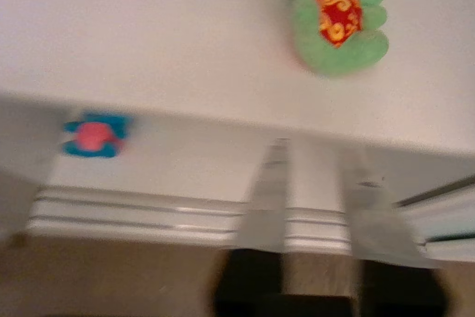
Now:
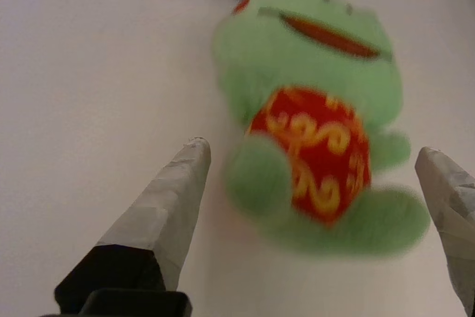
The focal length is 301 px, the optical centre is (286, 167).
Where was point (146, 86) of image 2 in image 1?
out of view
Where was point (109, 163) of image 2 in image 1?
[211, 20]
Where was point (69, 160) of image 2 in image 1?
[192, 17]
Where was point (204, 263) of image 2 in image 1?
[263, 69]
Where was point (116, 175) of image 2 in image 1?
[216, 26]
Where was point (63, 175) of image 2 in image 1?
[191, 24]
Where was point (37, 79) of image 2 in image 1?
out of view
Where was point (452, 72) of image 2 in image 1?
out of view
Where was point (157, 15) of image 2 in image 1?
out of view
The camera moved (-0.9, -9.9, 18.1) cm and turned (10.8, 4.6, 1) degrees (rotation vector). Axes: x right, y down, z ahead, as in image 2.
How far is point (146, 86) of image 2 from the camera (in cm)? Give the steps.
In image 1: out of view, so can't triangulate
Estimated depth ≈ 22.0 cm
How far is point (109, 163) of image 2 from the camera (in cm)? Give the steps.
In image 1: (211, 20)
Lens distortion: small
With the camera's turn undone = (211, 20) rotated by (-10.8, -4.6, -1) degrees = (189, 84)
Shift in x = 189 − 109 = 80 px
Pixels from centre = 189 − 286 = -97 px
Depth = (focal length × move right − pixels from centre × move ahead) ÷ shift = (301 × (-0.9) − (-97) × 18.1) ÷ 80 = (-270.9 − (-1755.7)) ÷ 80 = 1484.8 ÷ 80 = 18.6 cm
